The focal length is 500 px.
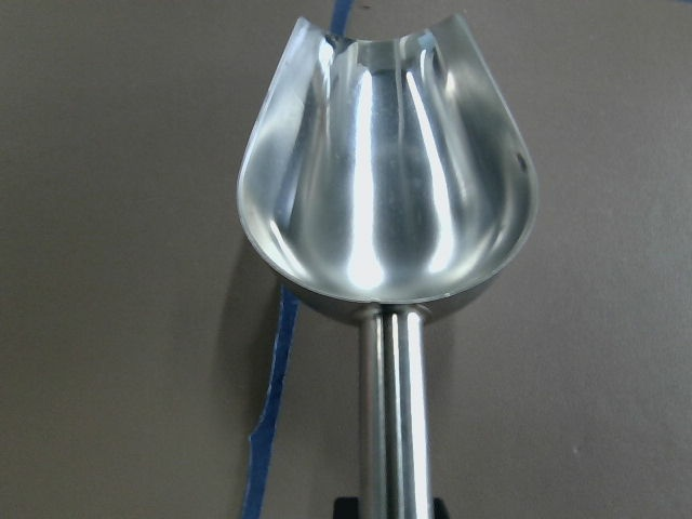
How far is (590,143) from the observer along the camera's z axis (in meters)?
0.244

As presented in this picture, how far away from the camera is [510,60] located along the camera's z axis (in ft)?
0.851

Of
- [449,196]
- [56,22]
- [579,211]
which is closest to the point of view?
[449,196]

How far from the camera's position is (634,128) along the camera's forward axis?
24.8cm

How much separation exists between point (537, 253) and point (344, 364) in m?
0.100

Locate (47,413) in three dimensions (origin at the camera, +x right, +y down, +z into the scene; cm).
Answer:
(-12.0, 6.2, 20.0)

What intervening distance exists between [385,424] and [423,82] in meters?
0.149

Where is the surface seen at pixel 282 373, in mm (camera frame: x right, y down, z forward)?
(-27, 48, 206)

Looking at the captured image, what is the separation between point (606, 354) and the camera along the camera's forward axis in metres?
0.212

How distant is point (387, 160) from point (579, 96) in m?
0.126

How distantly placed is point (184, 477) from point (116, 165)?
143 mm

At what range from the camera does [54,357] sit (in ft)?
0.679

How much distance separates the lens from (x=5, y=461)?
194mm

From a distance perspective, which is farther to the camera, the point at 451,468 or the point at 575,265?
the point at 575,265

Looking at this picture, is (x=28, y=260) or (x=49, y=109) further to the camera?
(x=49, y=109)

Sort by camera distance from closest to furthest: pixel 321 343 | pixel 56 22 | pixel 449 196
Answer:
pixel 449 196 < pixel 321 343 < pixel 56 22

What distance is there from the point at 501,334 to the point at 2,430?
0.206 m

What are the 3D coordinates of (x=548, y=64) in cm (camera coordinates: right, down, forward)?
(10.4, -10.0, 25.9)

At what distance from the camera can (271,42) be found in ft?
0.856

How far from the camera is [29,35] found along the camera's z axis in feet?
0.851

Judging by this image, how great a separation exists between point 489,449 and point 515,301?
6.3cm

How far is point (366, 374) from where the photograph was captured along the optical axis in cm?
12.6

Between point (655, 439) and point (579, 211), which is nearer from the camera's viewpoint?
point (655, 439)
